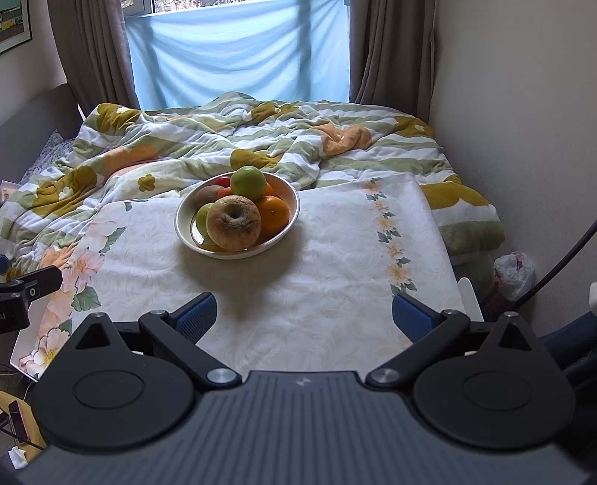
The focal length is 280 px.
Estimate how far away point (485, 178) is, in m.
0.87
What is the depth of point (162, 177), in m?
0.82
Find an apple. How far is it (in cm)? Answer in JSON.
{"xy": [247, 182], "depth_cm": 37.5}
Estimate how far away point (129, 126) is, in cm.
94.4
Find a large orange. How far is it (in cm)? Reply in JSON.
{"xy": [274, 213], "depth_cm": 38.3}
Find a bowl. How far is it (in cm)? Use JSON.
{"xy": [185, 226], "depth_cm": 41.4}
